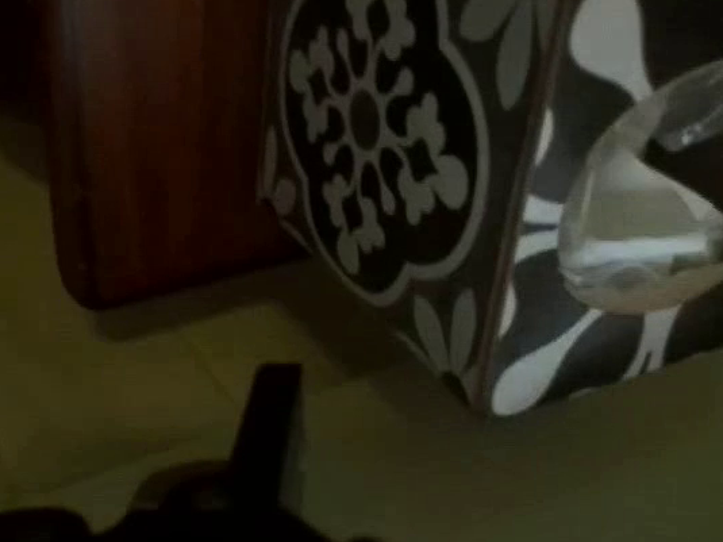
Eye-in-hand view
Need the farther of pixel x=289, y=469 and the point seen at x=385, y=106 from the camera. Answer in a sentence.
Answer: For pixel x=289, y=469 versus the point seen at x=385, y=106, the deeper object is the point seen at x=385, y=106.
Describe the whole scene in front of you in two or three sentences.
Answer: The view is dim and a little blurry, showing a boxy object covered in a black, white and grey floral pattern, with a clear, shiny object in front of its right side. Behind it on the left is a dark reddish-brown panel with a rounded corner that looks like wood. Part of a dark gripper shows at the bottom, over a plain, dull yellowish-green surface.
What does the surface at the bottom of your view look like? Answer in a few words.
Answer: Plain, smooth, dull yellowish-green
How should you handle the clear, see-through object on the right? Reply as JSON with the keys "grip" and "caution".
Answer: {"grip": "close gently around its sides", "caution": "it is transparent and may be fragile, so its edges can be hard to see; approach slowly and avoid squeezing hard"}
